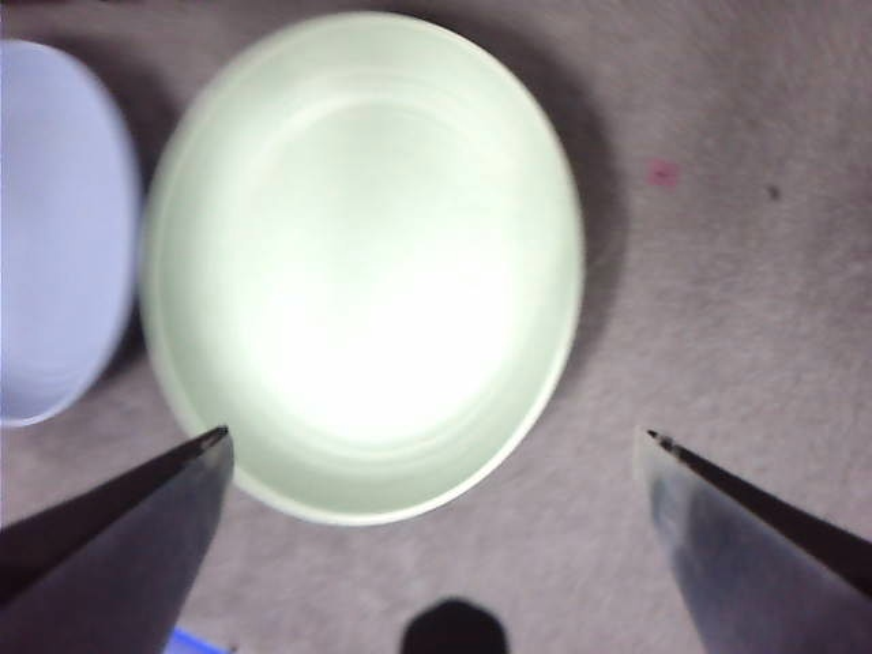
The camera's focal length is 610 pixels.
- Compute the distance along the gripper's forward axis from the finger tips to the green plate located at x=361, y=293. Report lengths in centimetres. Number only.
= 14.1
- To get my fingers lined up with the green plate located at x=361, y=293, which way and how far do I move sideways? Report lengths in centimetres. Number only. Positive means right.
= -3.7
